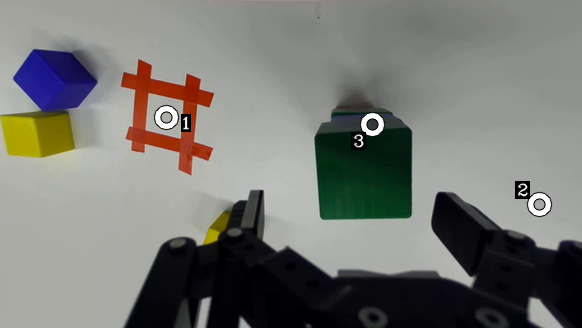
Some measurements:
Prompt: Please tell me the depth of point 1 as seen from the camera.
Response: From the lens, point 1 is about 392 millimetres away.

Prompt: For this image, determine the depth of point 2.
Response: Point 2 appears at a camera distance of 349 millimetres.

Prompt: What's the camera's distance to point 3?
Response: The camera is separated from point 3 by 183 millimetres.

